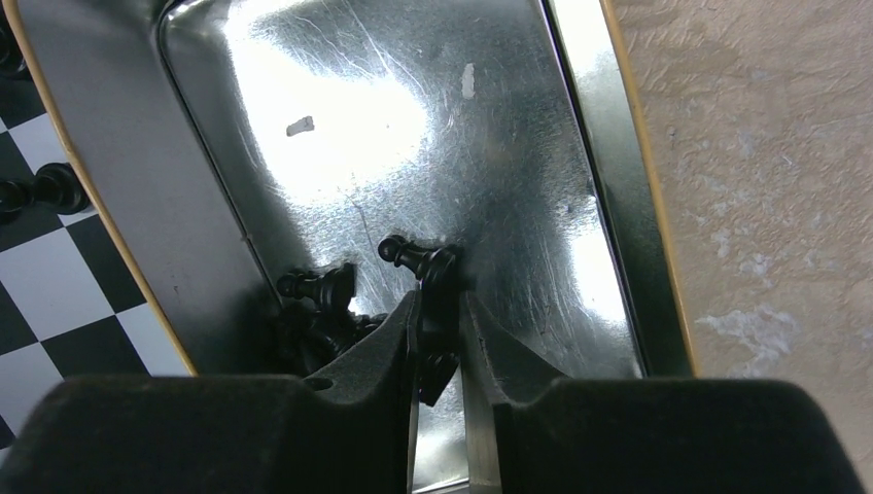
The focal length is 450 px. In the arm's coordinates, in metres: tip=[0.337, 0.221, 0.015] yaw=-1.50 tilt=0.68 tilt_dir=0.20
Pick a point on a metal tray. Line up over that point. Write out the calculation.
Metal tray: pixel (494, 154)
Spot straight below the gripper: (440, 299)
Gap right in the image ≈ 0.017 m
Gap up in the image ≈ 0.047 m
Image right, in the arm's axes = (cos(yaw), sin(yaw)) = (cos(-1.50), sin(-1.50)) = (0.071, -0.997)
Image up, in the arm's axes = (-sin(yaw), cos(yaw)) = (0.997, 0.071)
Move = gap right × image right + gap up × image up = 0.017 × (0.071, -0.997) + 0.047 × (0.997, 0.071) = (0.048, -0.014) m
New position = tip + move = (0.337, 0.221) + (0.048, -0.014) = (0.385, 0.207) m
Distance to move = √(0.048² + (-0.014)²) = 0.050 m
Lined up to begin with (within 0.02 m)? 0.050 ≥ 0.02, so no
